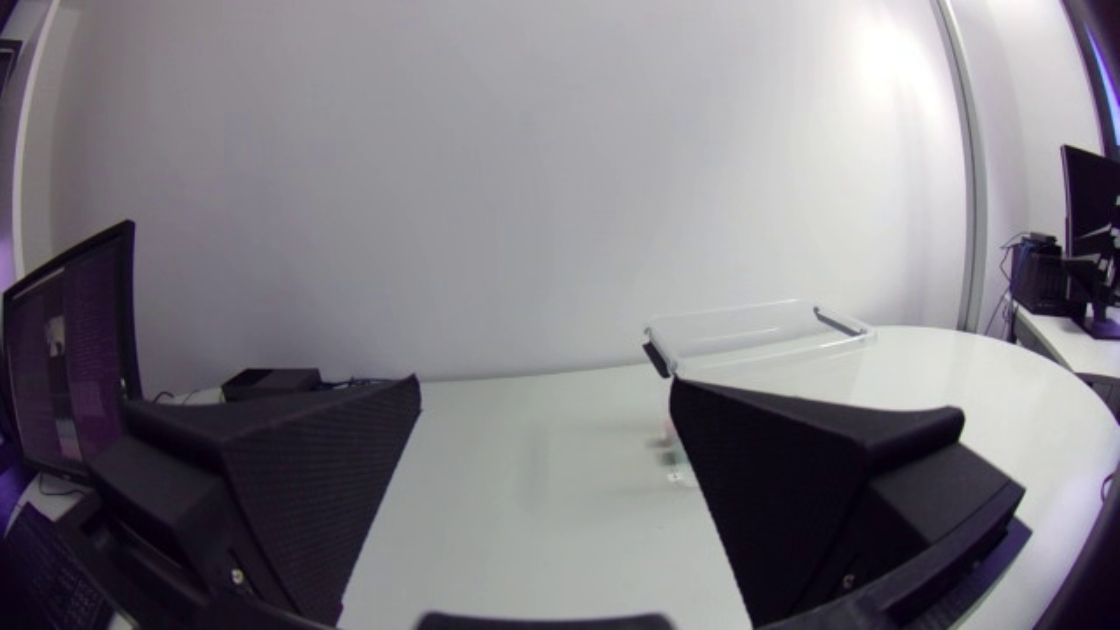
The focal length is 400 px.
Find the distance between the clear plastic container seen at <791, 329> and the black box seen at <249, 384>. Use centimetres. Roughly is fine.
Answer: 106 cm
